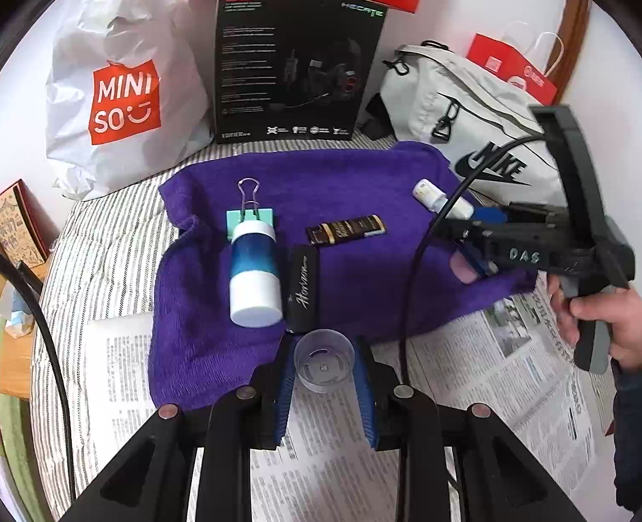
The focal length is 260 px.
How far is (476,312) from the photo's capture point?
0.736ft

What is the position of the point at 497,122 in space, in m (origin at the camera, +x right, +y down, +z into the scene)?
(0.261, -0.214, 0.281)

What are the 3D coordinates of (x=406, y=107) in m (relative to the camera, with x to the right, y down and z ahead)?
(0.130, -0.238, 0.333)

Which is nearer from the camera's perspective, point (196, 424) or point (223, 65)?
point (196, 424)

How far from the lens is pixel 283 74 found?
0.887ft

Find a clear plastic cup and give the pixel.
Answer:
(324, 360)

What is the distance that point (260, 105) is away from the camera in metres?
0.299

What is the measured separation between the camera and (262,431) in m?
0.062

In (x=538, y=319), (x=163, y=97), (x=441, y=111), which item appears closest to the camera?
(x=163, y=97)

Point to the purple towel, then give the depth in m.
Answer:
(352, 182), 0.300 m

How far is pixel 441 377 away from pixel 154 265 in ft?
0.884

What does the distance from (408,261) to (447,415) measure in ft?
0.618

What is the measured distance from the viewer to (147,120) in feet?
0.643

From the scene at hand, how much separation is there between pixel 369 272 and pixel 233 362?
0.140m

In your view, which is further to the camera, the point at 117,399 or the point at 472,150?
the point at 472,150

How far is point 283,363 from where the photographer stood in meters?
0.092

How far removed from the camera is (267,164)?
263 millimetres

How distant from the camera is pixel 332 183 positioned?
0.293 meters

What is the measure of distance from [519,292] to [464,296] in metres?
0.101
